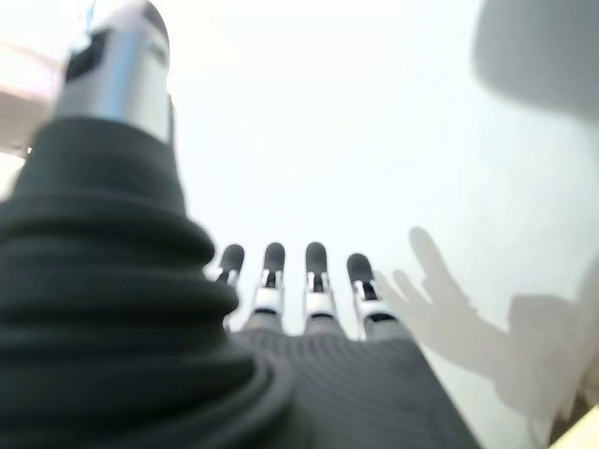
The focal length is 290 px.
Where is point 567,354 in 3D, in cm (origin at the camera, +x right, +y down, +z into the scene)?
(26.8, 14.1, 27.0)

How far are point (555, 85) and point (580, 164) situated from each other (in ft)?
0.237

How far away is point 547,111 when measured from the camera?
0.261 m

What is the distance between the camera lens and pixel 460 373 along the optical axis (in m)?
0.299

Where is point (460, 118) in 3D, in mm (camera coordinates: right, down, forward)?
(179, -84, 291)

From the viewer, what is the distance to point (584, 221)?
25.2 cm

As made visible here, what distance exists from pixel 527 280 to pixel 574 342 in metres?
0.074

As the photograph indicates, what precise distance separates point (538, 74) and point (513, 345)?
25.1cm

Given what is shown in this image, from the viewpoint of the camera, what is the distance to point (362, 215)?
0.339 metres

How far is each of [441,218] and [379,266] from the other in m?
0.081

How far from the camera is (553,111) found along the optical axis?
0.853 feet

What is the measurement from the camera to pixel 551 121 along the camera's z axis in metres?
0.260

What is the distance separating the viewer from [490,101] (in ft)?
0.916

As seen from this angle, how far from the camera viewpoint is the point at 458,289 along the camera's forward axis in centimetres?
28.6

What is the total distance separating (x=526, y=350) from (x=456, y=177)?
0.575 feet

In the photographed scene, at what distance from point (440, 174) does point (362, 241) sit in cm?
10.7

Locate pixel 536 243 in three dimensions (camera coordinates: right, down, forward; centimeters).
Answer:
(22.7, 3.6, 26.0)

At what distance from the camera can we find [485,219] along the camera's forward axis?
10.80 inches
